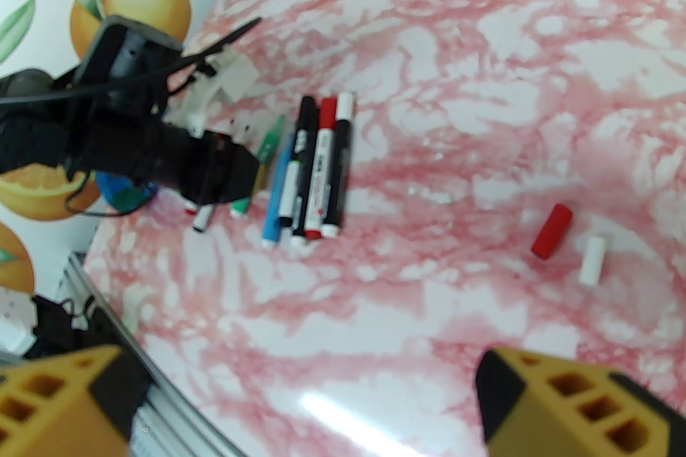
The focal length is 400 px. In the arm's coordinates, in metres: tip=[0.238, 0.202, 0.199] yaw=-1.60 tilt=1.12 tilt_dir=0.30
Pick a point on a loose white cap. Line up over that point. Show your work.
Loose white cap: pixel (592, 261)
Spot straight below the gripper: (474, 380)
Gap right in the picture: about 0.096 m
Gap up in the picture: about 0.058 m
Picture right, in the arm's axes = (cos(yaw), sin(yaw)) = (cos(-1.60), sin(-1.60)) = (-0.029, -1.000)
Picture up, in the arm's axes = (-sin(yaw), cos(yaw)) = (1.000, -0.029)
Move = gap right * picture right + gap up * picture up = 0.096 * (-0.029, -1.000) + 0.058 * (1.000, -0.029) = (0.055, -0.098) m
Target = tip + move = (0.238, 0.202) + (0.055, -0.098) = (0.293, 0.104) m
Distance to move = sqrt(0.055^2 + (-0.098)^2) = 0.112 m
Already lined up (within 0.02 m)? 0.112 >= 0.02, so no
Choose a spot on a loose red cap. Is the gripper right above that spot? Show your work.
Loose red cap: pixel (551, 231)
Spot straight below the gripper: (474, 380)
Gap right in the picture: about 0.072 m
Gap up in the picture: about 0.087 m
Picture right, in the arm's axes = (cos(yaw), sin(yaw)) = (cos(-1.60), sin(-1.60)) = (-0.029, -1.000)
Picture up, in the arm's axes = (-sin(yaw), cos(yaw)) = (1.000, -0.029)
Move = gap right * picture right + gap up * picture up = 0.072 * (-0.029, -1.000) + 0.087 * (1.000, -0.029) = (0.085, -0.075) m
Target = tip + move = (0.238, 0.202) + (0.085, -0.075) = (0.323, 0.127) m
Distance to move = sqrt(0.085^2 + (-0.075)^2) = 0.113 m
Lined up (within 0.02 m)? 0.113 >= 0.02, so no
